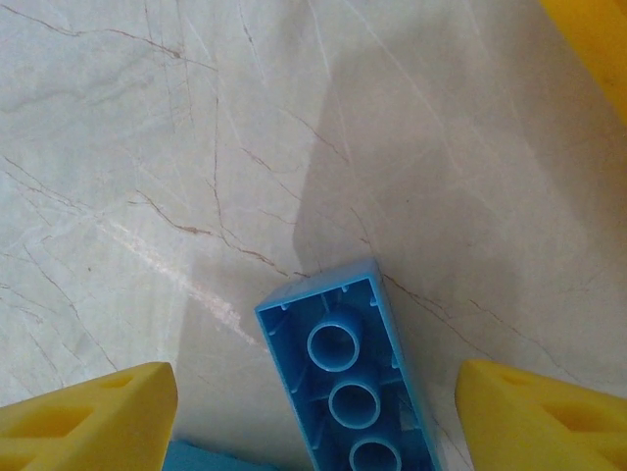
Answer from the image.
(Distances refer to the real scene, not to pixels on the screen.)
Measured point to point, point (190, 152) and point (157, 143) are 0.5 inches apart.
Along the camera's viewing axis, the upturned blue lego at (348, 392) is 4.2 inches out.
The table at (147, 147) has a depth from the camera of 4.8 inches.
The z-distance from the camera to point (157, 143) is 4.8 inches.
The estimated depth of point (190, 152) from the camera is 4.7 inches.
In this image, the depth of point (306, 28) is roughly 4.2 inches.
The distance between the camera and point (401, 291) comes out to 4.4 inches.
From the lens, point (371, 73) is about 4.2 inches away.
